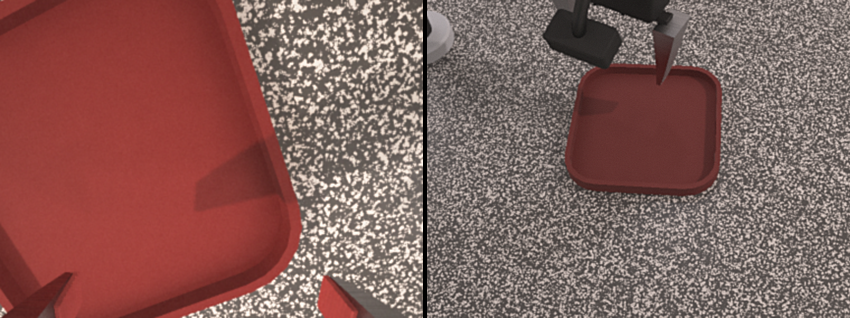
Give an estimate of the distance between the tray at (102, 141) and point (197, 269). Roughly 9.4 centimeters in a straight line.
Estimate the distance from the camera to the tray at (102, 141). I'd say 15.1 centimeters.
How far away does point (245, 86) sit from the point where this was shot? I'd say 14.5 centimeters.
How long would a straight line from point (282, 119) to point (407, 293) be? Just about 14.2 centimeters.
